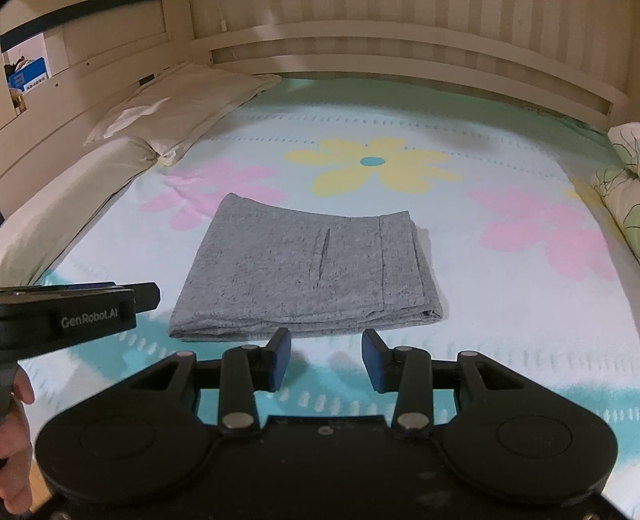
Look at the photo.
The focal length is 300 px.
Q1. Judging by depth only, is the spot at (536,143) nearer to the viewer than the spot at (430,79)?
A1. Yep.

Q2. Say which is nearer to the lens: the spot at (151,59) or the spot at (484,223).
A2. spot at (484,223)

Q3. The spot at (516,189) is how far from the camera, in m? Leave out the unit.
A3. 0.499

